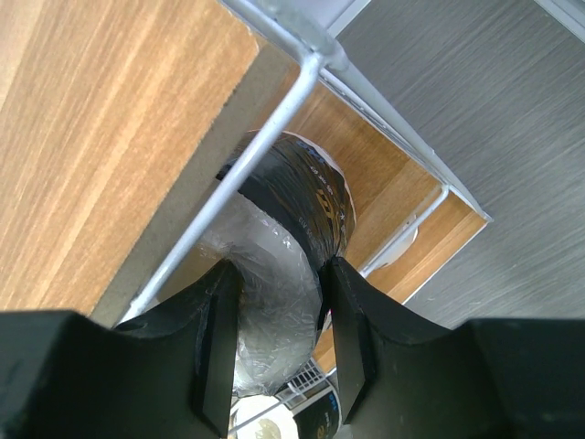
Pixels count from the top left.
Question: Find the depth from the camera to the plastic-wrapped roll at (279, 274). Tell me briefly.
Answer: Approximately 11.7 cm.

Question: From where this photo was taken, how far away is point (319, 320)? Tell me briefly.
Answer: Close to 12.8 cm.

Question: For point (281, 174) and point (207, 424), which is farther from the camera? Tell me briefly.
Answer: Point (281, 174) is deeper.

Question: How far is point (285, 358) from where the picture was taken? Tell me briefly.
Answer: About 13.0 cm.

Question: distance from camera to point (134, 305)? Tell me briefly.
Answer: 9.9 cm, roughly.

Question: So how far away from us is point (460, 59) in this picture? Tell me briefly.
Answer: The depth is 43.2 cm.

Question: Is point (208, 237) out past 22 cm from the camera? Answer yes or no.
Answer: No.

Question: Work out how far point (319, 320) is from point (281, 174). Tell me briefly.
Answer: 5.4 cm

